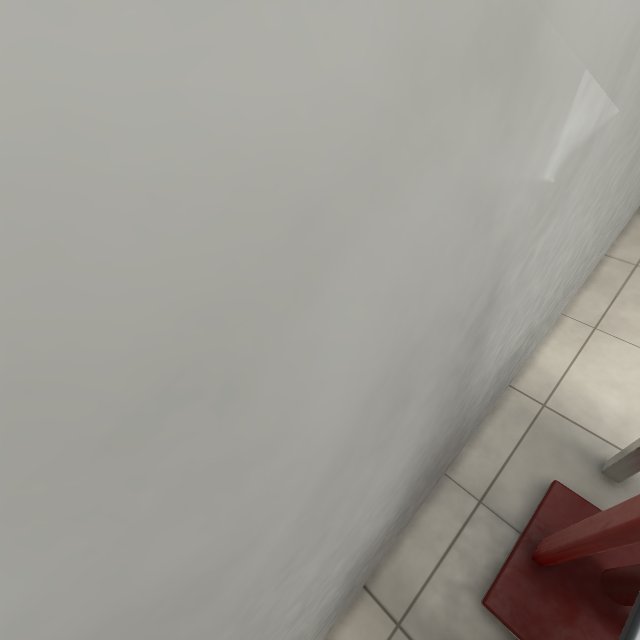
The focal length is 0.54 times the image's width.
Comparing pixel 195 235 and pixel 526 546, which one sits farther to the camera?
pixel 526 546

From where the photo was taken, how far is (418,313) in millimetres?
382

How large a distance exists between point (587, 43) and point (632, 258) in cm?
204.6

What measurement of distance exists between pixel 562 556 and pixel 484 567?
34.0 centimetres

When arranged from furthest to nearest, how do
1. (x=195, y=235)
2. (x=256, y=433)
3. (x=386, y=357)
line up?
(x=386, y=357)
(x=256, y=433)
(x=195, y=235)

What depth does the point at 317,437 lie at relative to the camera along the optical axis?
347 mm

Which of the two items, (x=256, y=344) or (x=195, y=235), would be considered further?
(x=256, y=344)

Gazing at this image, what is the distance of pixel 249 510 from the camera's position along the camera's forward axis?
317 mm

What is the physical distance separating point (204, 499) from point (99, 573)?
0.225 feet

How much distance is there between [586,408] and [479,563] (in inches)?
30.01

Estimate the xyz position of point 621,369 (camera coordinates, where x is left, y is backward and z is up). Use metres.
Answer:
(-1.297, -1.542, -0.213)

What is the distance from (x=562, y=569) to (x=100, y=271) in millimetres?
1558

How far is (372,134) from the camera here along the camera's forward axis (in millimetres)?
200

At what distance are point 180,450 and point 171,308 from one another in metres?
0.098

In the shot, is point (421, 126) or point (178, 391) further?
point (421, 126)

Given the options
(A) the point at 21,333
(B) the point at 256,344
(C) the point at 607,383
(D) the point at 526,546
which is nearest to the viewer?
(A) the point at 21,333

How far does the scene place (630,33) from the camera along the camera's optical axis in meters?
0.442

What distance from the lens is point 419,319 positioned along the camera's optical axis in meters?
0.393

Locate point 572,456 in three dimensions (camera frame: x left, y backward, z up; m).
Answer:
(-0.971, -1.378, -0.525)

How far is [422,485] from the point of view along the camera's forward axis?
3.600ft

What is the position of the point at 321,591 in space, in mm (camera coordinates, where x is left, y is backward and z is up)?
(-3, -744, -564)

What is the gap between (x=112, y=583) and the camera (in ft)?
0.742

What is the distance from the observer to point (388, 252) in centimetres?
27.5
